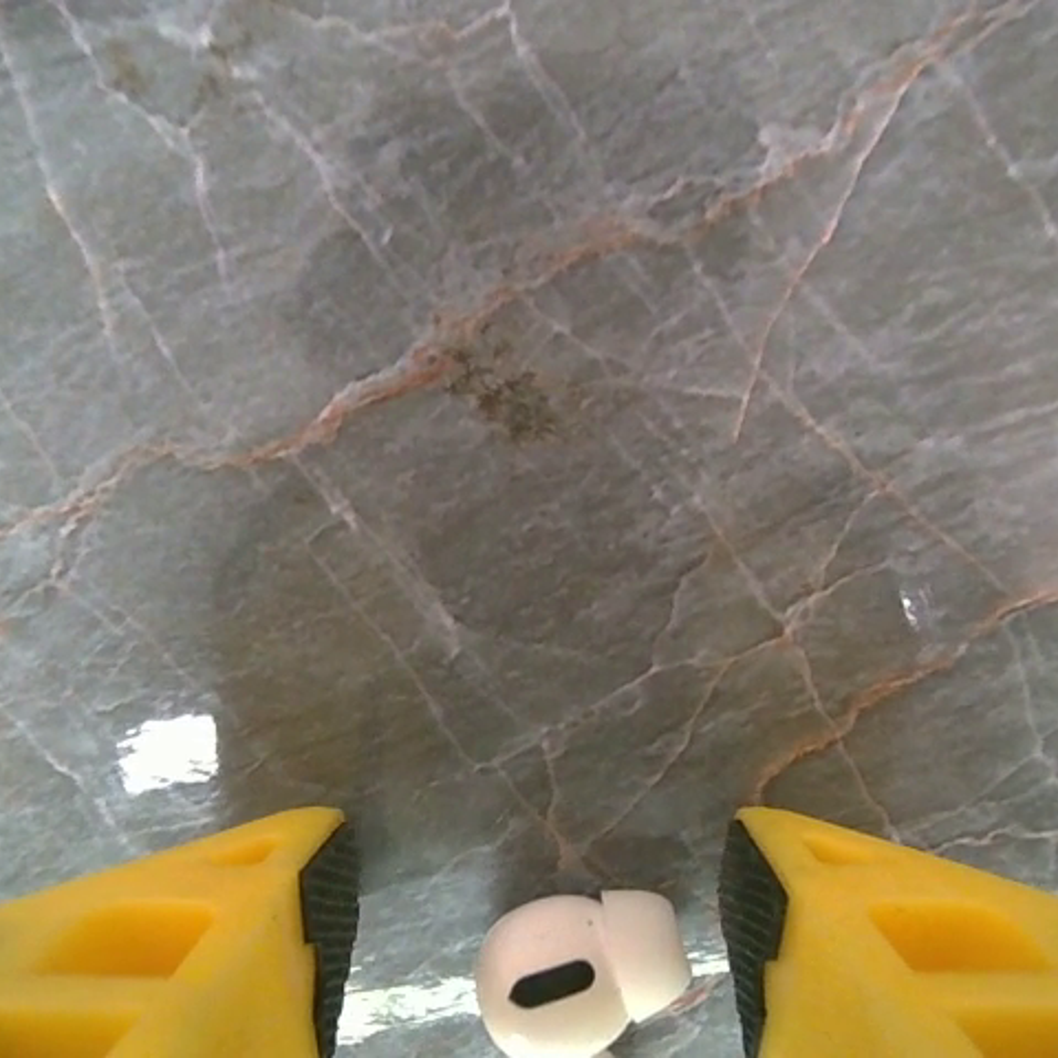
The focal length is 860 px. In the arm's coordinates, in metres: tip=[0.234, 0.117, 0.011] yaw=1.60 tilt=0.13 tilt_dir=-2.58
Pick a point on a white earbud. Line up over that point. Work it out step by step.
White earbud: at (569, 968)
Going straight down, the gripper lands at: (541, 845)
Error right in the picture ≈ 0.004 m
Error up in the picture ≈ -0.005 m
Picture right, in the arm's axes = (cos(yaw), sin(yaw)) = (cos(1.60), sin(1.60)) = (-0.029, 1.000)
Picture up, in the arm's axes = (-sin(yaw), cos(yaw)) = (-1.000, -0.029)
Move = error right × picture right + error up × picture up = 0.004 × (-0.029, 1.000) + (-0.005) × (-1.000, -0.029) = (0.005, 0.004) m
New position = tip + move = (0.234, 0.117) + (0.005, 0.004) = (0.239, 0.121) m
Distance to move = √(0.005² + 0.004²) = 0.006 m
Lined up already (within 0.02 m)? 0.006 < 0.02, so yes
